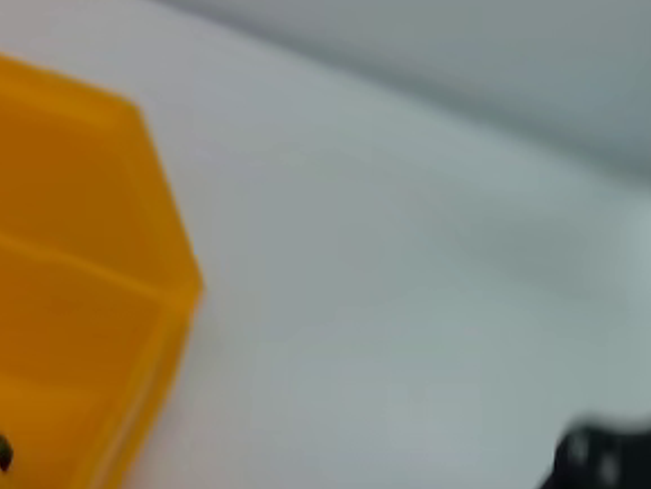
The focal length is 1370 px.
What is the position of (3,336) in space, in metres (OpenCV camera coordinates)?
(-0.110, 0.032, 0.486)

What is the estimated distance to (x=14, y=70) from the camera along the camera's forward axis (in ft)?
1.451

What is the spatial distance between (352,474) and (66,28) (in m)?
0.311

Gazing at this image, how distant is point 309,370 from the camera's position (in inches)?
21.88

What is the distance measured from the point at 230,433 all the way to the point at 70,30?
283 mm

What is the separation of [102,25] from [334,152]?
0.455ft

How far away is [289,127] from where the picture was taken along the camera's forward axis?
0.701 m

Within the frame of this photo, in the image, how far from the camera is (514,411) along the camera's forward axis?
57.2 cm

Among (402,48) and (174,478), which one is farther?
(402,48)

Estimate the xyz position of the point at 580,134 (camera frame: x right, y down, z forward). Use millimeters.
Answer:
(140, -61, 751)

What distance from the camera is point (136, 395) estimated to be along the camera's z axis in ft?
1.414

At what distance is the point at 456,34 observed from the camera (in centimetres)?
73.7

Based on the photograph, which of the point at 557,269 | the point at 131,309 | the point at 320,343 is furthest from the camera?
the point at 557,269

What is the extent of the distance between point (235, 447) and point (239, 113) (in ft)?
0.768

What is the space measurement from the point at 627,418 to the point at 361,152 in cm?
20.0

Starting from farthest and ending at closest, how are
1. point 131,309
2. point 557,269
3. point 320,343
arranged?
point 557,269, point 320,343, point 131,309

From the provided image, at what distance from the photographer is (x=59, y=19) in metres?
0.721

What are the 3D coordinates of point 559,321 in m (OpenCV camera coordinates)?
(0.109, 0.036, 0.634)

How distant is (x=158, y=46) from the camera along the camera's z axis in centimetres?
72.7

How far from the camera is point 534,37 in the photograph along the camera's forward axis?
2.383 feet

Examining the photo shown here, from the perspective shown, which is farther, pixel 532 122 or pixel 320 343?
pixel 532 122

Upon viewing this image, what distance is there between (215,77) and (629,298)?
0.240 metres

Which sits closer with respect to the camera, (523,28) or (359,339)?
(359,339)
